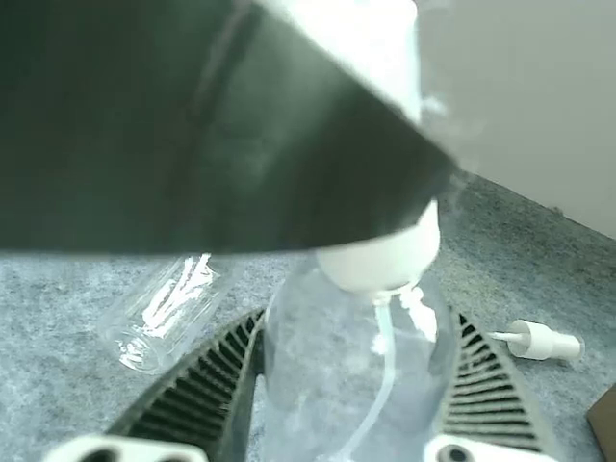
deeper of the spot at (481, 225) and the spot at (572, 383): The spot at (481, 225)
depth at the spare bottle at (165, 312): 24.6 centimeters
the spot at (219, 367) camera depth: 9.6 centimeters
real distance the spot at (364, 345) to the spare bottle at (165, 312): 18.3 centimeters
